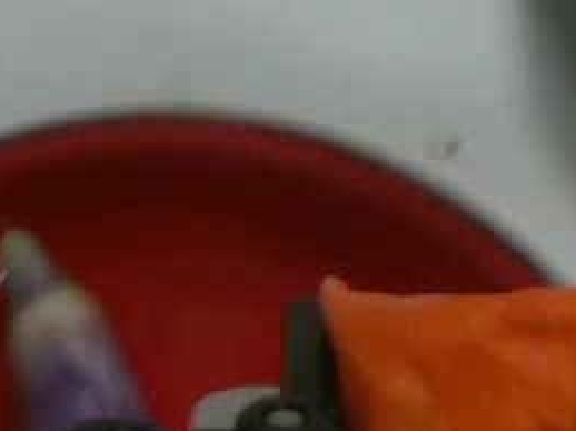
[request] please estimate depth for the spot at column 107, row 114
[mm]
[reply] about 341 millimeters
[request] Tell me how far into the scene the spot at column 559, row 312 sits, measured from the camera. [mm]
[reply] about 160 millimeters
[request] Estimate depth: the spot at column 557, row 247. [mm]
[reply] about 319 millimeters
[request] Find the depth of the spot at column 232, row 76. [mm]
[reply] about 338 millimeters
